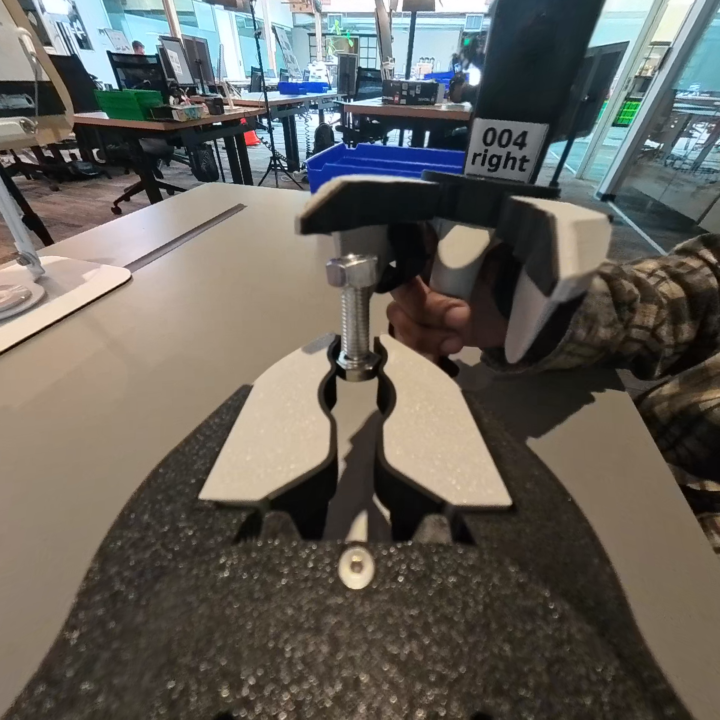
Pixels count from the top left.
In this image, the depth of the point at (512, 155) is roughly seventeen centimetres.
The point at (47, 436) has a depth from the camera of twenty-two centimetres.
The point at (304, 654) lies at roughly four centimetres from the camera.
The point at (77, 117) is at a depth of one hundred eighty-three centimetres.
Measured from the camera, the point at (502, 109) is sixteen centimetres away.
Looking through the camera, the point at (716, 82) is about two hundred forty-three centimetres away.
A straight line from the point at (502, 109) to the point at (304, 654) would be twenty-three centimetres long.
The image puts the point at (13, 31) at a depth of twenty-nine centimetres.
